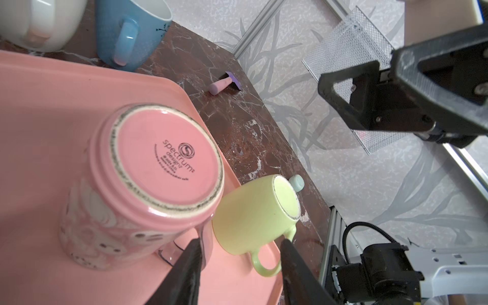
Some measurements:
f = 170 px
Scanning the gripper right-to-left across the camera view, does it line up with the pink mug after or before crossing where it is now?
after
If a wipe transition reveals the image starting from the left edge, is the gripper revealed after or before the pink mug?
after
